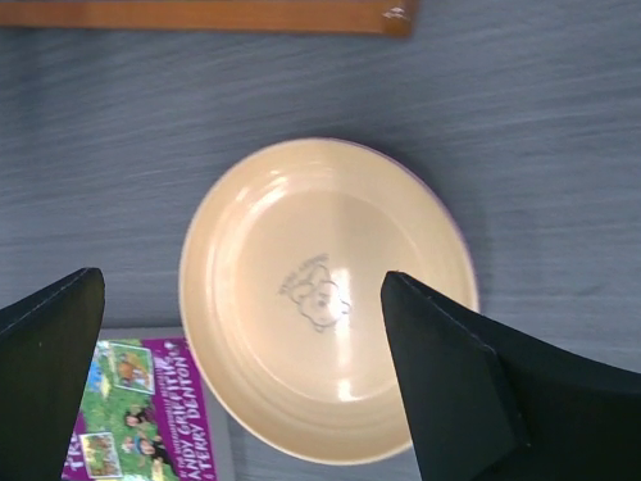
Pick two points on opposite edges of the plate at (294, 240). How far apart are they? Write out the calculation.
Actual size ≈ 19.9 cm
Edges: (252, 432), (387, 157)
Apparent size = √((387 − 252)² + (432 − 157)²) = 306 px
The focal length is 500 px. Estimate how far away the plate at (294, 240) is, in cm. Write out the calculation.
Depth = focal length × actual size / apparent size = 500 × 19.9 / 306 = 32.5 cm
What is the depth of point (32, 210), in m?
0.474
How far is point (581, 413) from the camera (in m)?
0.060
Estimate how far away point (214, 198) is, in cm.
34.4
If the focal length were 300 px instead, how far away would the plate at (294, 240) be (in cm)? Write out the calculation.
Depth = focal length × actual size / apparent size = 300 × 19.9 / 306 = 19.5 cm
